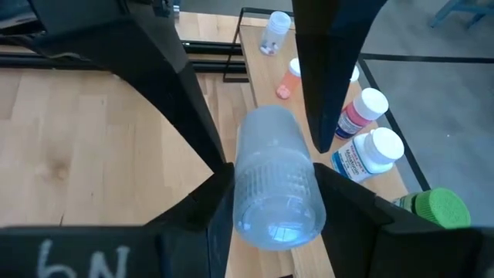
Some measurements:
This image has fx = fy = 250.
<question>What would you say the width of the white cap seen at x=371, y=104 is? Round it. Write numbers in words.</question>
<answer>Four centimetres.</answer>
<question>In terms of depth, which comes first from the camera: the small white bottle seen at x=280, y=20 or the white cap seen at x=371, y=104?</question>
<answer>The white cap.</answer>
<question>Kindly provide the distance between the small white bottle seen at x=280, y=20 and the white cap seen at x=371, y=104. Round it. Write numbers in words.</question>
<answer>Eighteen centimetres.</answer>
